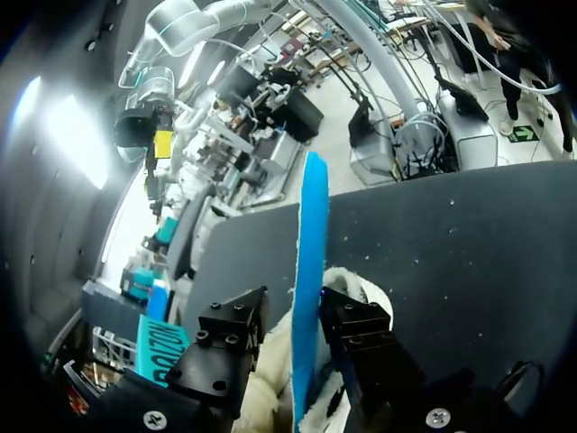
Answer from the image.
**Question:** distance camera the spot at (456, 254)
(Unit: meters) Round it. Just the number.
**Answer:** 0.12

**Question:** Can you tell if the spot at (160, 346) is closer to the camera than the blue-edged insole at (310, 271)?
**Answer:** no

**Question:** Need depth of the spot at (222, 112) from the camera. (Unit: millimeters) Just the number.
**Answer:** 2021

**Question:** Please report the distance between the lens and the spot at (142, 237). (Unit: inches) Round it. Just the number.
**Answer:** 147

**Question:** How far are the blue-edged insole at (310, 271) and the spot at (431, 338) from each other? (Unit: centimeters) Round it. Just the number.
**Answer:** 12

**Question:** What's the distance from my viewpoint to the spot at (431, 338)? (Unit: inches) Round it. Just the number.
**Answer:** 4

